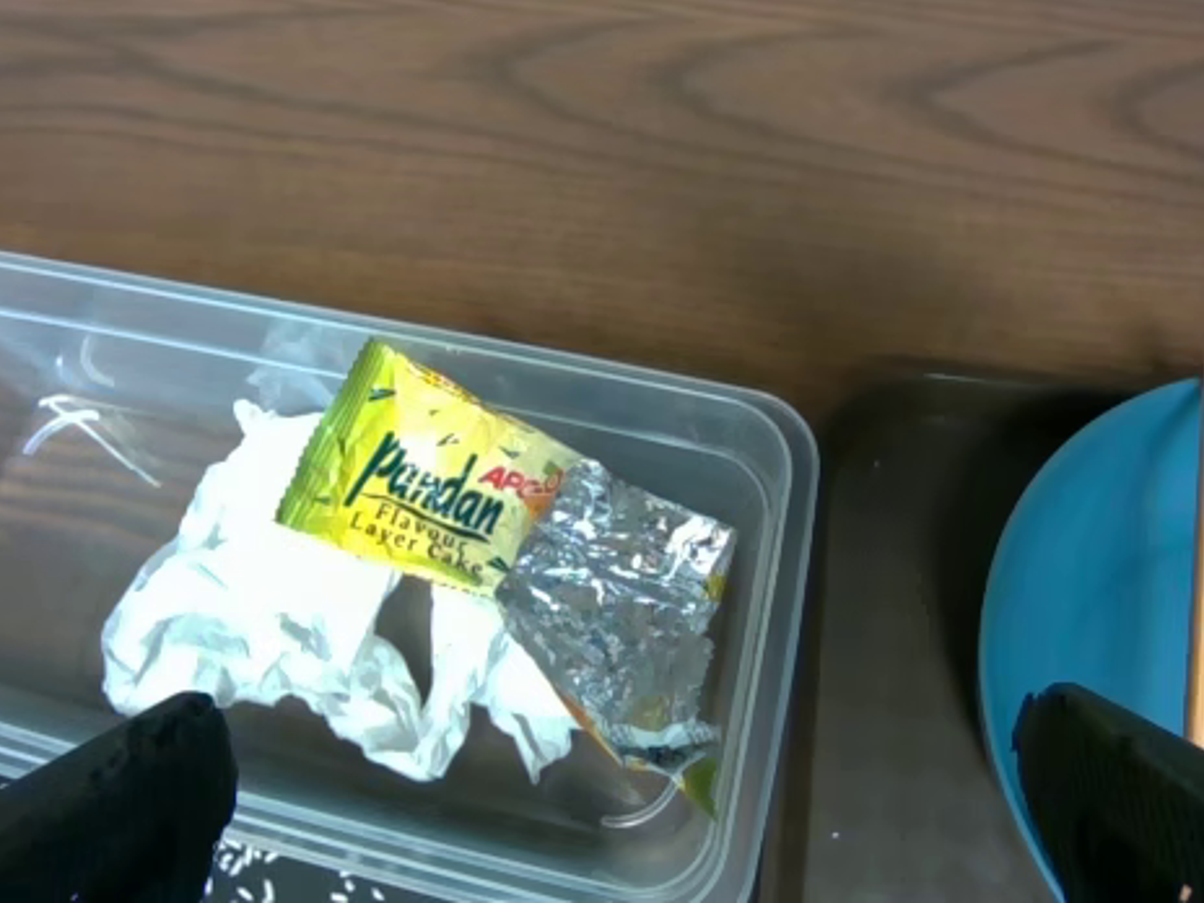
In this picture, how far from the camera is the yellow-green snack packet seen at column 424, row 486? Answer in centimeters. Maybe 24.1 cm.
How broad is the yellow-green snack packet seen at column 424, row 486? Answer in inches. Something like 2.5 in.
